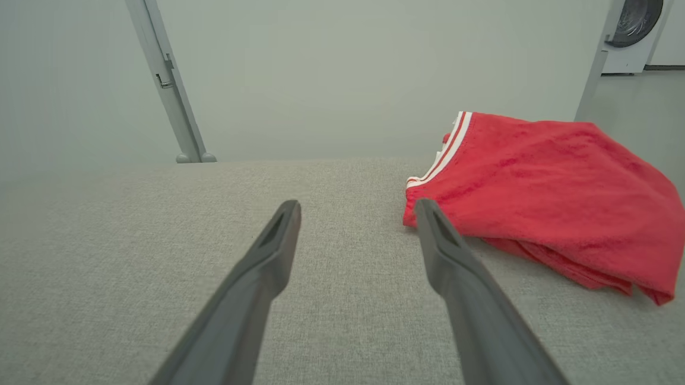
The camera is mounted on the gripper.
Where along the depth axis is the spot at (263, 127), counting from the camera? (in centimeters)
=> 72.6 centimetres.
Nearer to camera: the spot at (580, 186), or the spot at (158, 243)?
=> The spot at (580, 186).
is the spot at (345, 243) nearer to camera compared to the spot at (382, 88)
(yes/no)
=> Yes.
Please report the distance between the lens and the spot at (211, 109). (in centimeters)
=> 71.4 centimetres.
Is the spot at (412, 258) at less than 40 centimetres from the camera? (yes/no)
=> Yes.
